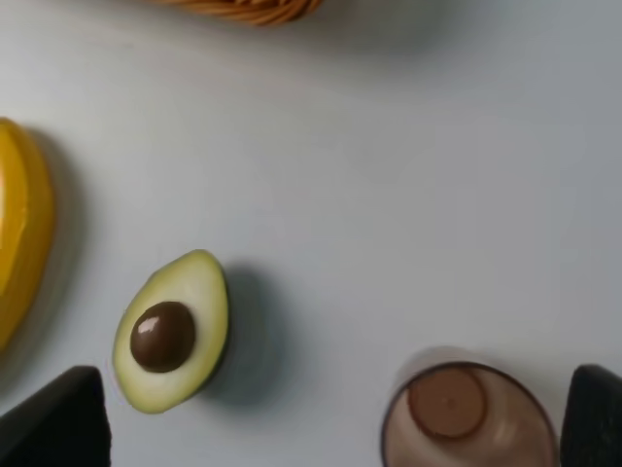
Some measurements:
The depth of the brown cup is 23.6 centimeters.
To fit around the avocado at (x=173, y=326), the fingers should spread 8.0 centimeters.
The brown cup at (x=459, y=413) and the avocado at (x=173, y=326) are 14.8 centimeters apart.
